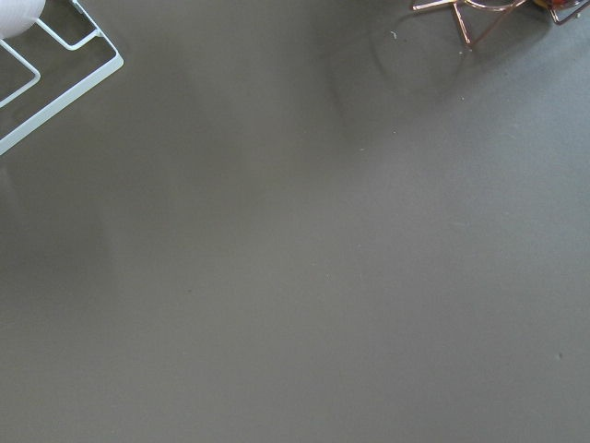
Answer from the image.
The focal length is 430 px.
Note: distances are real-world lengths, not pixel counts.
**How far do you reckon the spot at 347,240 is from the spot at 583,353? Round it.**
Best guess: 0.22m.

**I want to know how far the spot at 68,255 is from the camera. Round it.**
I'd say 0.32m.

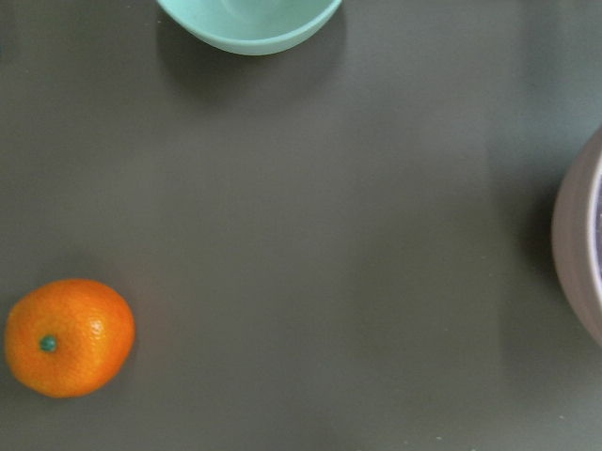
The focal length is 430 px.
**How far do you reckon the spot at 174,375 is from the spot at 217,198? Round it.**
Best guess: 0.13m.

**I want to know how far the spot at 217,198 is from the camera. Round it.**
I'd say 0.31m.

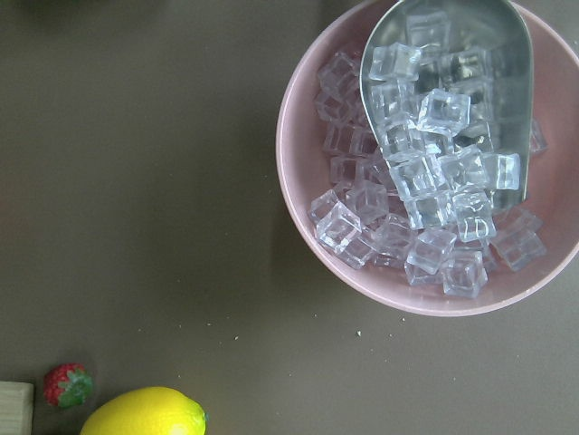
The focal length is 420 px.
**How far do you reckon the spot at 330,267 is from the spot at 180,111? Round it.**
Best guess: 0.19m.

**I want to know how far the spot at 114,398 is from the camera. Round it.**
I'd say 0.30m.

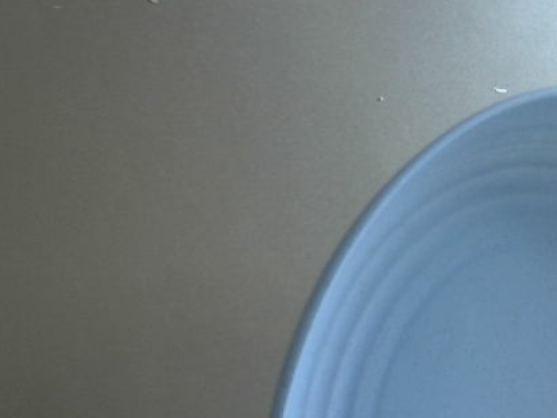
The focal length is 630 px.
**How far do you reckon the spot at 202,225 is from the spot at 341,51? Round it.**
Best guess: 0.11m.

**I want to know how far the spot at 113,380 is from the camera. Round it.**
I'd say 0.25m.

